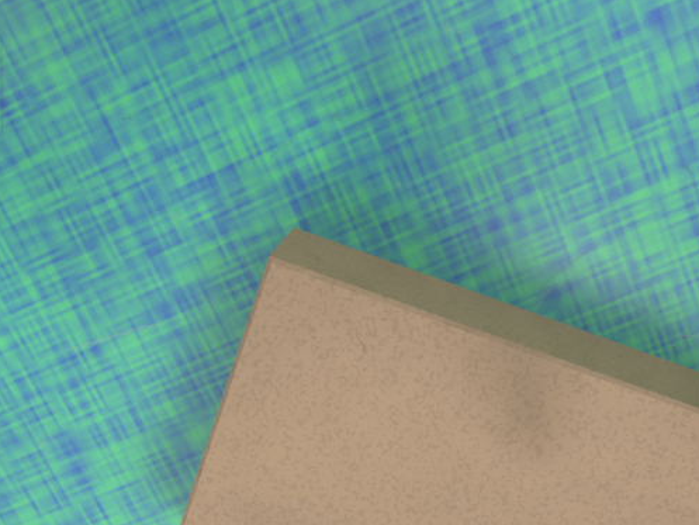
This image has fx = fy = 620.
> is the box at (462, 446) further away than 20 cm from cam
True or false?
false
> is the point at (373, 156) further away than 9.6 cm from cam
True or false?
true
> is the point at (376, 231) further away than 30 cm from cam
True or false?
false
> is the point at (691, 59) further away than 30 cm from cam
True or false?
false
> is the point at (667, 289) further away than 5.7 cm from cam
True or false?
true
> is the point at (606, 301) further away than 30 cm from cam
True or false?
false
